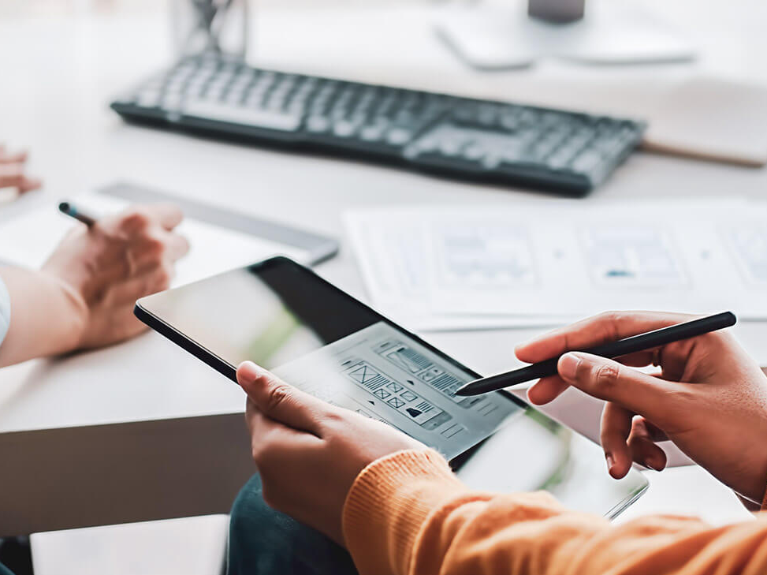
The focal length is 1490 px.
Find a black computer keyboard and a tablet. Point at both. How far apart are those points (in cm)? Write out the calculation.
Black computer keyboard: pixel (389, 125), depth ≈ 121.1 cm
Tablet: pixel (382, 377), depth ≈ 86.4 cm
Offset in the image plane ≈ 19.7 cm
Depth offset = 121.1 − 86.4 = 34.7 cm
Distance = √(offset in the image plane² + depth offset²) = √(19.7² + 34.7²) = 39.9 cm
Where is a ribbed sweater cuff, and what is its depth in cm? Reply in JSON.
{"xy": [393, 512], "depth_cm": 75.8}
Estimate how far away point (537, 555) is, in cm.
71.2
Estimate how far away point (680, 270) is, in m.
1.02
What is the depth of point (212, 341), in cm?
84.5
